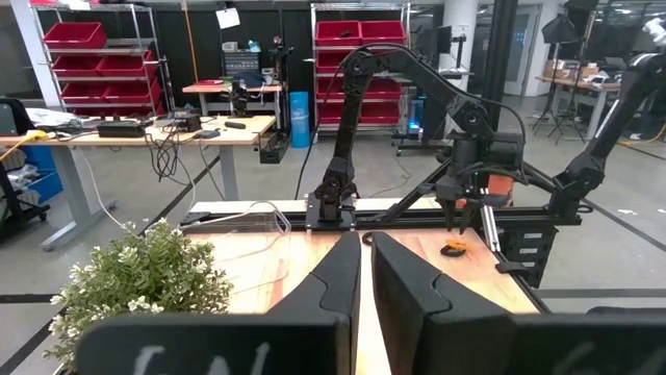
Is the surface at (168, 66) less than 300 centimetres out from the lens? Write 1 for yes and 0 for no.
0

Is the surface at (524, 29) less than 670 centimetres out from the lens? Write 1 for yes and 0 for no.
1

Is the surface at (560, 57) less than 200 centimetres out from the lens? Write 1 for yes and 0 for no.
0

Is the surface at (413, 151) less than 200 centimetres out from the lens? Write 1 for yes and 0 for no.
0

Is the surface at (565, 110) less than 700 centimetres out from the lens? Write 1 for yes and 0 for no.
1

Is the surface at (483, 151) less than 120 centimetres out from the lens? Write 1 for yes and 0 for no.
1

